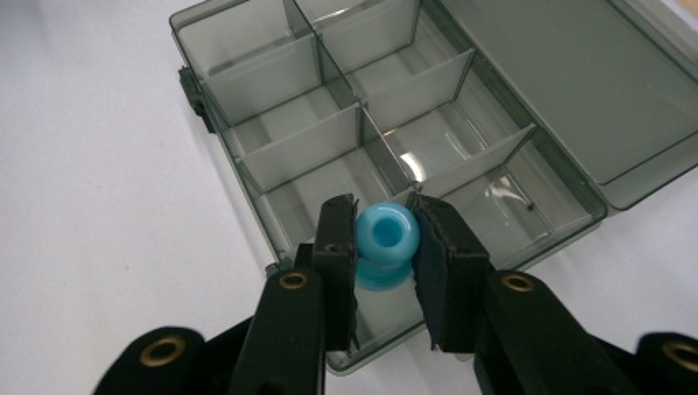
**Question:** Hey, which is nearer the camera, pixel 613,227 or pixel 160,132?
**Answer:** Pixel 613,227

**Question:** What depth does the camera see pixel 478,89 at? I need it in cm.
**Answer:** 21.0cm

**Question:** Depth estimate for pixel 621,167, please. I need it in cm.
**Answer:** 18.9cm

